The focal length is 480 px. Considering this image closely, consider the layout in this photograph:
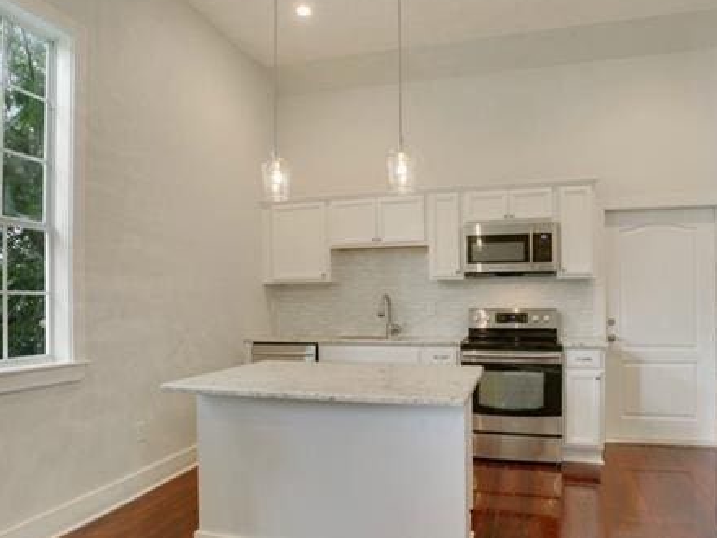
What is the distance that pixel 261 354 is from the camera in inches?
177

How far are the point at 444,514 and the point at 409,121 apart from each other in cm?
378

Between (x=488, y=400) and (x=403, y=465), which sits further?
(x=488, y=400)

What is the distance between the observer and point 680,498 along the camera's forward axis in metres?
2.96

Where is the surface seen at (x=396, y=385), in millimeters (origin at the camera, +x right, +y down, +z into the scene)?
(177, 530, 2154)

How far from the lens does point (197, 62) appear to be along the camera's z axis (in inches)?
160

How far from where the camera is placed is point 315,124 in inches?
204

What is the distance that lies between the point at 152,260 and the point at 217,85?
1724mm

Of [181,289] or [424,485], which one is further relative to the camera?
[181,289]

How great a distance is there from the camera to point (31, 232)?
9.28 ft

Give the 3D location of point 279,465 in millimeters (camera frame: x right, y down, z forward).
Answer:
(-379, 955, 2314)

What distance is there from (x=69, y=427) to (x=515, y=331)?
344cm

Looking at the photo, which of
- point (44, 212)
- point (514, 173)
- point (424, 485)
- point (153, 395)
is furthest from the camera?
point (514, 173)

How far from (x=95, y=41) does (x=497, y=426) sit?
12.6ft

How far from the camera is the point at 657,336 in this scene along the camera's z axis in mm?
4115

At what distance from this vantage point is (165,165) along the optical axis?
368 centimetres

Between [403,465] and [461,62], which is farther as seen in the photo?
[461,62]

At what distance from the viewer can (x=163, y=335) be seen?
3.60 metres

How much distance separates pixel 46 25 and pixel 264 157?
234 centimetres

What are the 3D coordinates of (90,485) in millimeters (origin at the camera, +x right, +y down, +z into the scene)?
(-1614, 1310, 2943)

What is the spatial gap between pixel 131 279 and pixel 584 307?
3673 millimetres

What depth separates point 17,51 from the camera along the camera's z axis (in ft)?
9.21

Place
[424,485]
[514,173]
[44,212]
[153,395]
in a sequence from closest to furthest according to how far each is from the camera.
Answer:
[424,485], [44,212], [153,395], [514,173]
